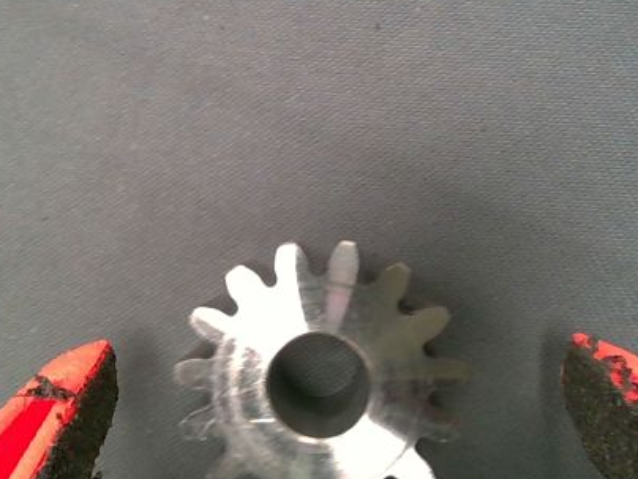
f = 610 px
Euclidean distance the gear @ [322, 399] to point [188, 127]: 54 millimeters
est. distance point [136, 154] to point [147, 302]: 27 millimeters
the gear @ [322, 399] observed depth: 106 millimeters
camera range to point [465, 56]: 112 millimeters
